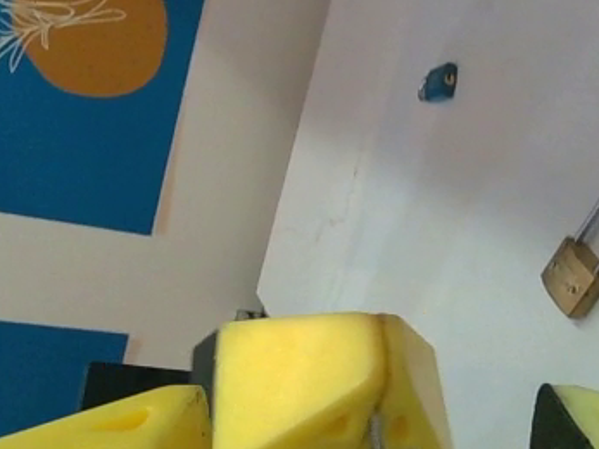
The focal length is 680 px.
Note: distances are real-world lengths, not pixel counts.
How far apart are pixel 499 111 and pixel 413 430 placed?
309 mm

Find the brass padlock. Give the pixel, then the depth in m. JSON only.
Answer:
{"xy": [592, 256], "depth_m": 0.304}

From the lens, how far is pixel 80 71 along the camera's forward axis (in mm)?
753

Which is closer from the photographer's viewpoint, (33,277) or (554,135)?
(554,135)

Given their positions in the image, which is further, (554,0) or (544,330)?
(554,0)

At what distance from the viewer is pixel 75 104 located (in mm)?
762

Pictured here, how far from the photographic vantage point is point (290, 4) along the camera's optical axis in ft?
2.58

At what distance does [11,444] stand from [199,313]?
0.79 metres

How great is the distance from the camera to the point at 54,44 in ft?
2.43

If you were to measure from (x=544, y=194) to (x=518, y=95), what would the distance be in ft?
0.23

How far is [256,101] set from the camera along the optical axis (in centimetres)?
80.6

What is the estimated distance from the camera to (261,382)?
0.429ft

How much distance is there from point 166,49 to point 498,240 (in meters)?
0.51

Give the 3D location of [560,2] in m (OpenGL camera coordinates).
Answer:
(0.145, 0.123, -0.357)

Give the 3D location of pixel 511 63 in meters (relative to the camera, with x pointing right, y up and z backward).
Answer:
(0.128, 0.098, -0.395)

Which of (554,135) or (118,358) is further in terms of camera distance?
(118,358)

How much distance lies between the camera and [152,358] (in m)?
0.86

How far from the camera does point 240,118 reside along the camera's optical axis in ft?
2.65
